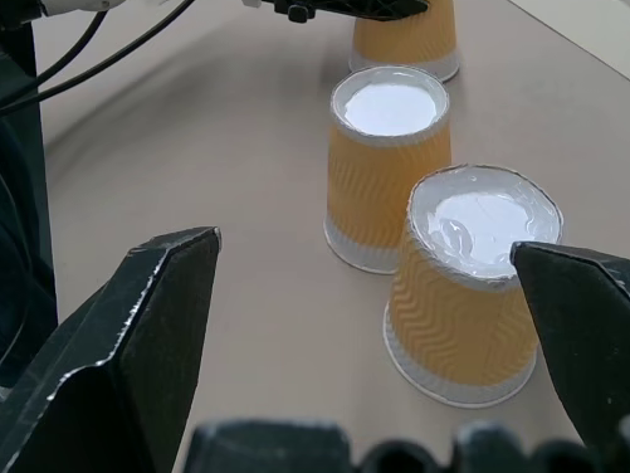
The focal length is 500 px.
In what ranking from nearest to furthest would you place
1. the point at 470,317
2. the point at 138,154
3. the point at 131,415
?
the point at 131,415 → the point at 470,317 → the point at 138,154

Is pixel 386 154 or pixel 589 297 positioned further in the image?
pixel 386 154

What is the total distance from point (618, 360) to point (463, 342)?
0.387 ft

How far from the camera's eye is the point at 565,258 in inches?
3.30

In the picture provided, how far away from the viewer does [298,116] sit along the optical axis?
1.137 ft

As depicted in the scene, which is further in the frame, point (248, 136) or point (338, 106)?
point (248, 136)

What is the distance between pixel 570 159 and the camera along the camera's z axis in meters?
0.308

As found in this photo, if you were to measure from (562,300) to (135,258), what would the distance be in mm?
70

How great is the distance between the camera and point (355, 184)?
228 mm

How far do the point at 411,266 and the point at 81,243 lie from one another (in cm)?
20.5

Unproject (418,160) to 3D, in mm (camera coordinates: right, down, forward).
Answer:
(46, -34, 217)

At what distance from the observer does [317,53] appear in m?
0.393

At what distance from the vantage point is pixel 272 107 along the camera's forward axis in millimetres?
355

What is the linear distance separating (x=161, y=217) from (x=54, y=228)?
0.065 metres

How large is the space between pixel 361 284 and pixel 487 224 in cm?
10.5

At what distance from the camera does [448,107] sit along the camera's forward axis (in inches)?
8.55

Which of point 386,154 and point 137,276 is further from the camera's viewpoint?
point 386,154

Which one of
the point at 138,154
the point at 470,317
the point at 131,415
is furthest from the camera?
the point at 138,154

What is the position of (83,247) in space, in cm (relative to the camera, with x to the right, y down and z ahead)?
(-13.4, 0.6, 29.1)

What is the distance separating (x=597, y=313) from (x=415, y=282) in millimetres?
110

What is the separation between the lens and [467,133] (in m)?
0.325

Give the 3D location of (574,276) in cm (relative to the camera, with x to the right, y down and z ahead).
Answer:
(4.3, 0.7, 8.0)

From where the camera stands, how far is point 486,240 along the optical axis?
0.167 meters
